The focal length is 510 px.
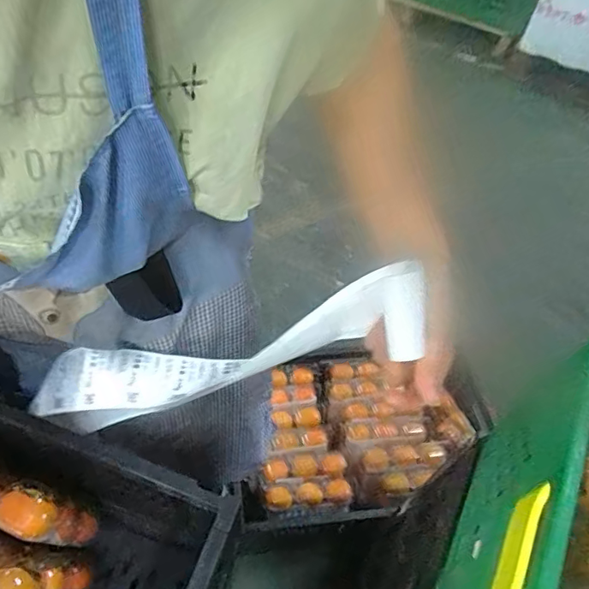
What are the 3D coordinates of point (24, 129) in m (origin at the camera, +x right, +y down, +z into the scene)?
(-0.125, -0.075, 0.234)

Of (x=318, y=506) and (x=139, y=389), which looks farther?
(x=318, y=506)

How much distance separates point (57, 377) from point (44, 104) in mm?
312

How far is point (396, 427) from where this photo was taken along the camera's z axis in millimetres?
1134

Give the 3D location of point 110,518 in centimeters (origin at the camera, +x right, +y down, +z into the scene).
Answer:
(-23.5, 28.6, 60.3)

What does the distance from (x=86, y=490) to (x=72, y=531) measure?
0.396 ft

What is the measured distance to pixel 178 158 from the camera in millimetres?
285

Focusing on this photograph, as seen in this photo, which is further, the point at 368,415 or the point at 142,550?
the point at 368,415

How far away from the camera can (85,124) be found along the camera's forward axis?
241 millimetres

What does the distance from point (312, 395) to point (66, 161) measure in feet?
3.179

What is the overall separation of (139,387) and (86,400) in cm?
5.2

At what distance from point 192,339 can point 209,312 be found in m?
0.034

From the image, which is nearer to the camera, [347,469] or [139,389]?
[139,389]

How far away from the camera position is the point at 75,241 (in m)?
0.289

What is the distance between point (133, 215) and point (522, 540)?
0.365 metres

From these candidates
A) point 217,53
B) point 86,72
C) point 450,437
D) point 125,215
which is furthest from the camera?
point 450,437

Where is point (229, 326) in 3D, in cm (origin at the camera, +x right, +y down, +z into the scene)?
(-6.8, 3.5, 51.9)

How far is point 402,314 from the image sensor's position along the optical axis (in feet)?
1.225

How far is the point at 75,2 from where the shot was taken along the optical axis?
0.674 ft

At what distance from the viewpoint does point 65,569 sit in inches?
19.58

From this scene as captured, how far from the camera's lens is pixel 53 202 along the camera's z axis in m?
0.267

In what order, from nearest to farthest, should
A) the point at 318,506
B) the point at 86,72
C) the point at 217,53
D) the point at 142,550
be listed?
the point at 86,72 → the point at 217,53 → the point at 142,550 → the point at 318,506

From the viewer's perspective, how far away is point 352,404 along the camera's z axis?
46.06 inches
